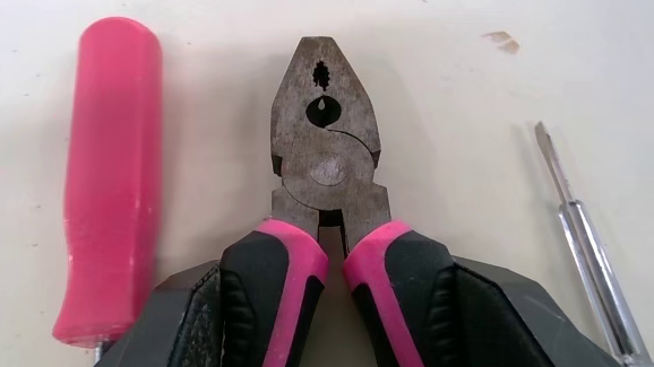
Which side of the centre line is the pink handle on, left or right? left
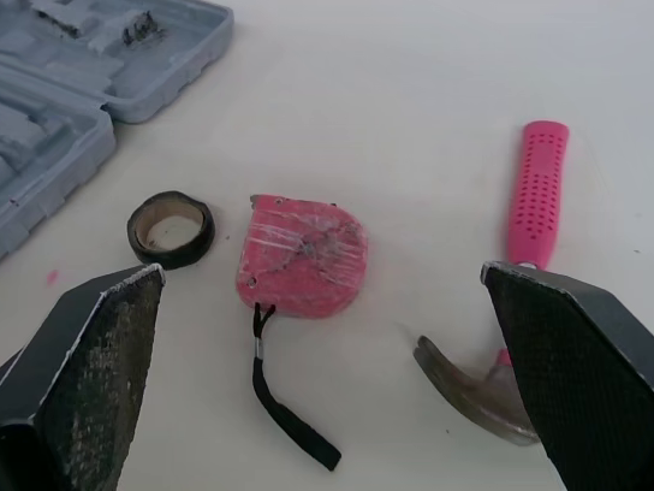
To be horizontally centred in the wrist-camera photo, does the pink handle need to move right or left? left
